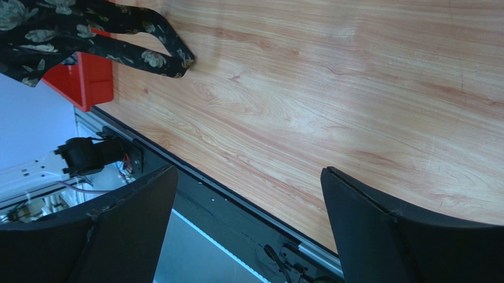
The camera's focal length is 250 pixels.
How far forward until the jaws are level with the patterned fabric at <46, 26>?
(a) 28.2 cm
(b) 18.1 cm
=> (b) 18.1 cm
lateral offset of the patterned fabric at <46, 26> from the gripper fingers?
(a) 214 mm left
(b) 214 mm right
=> (a) 214 mm left
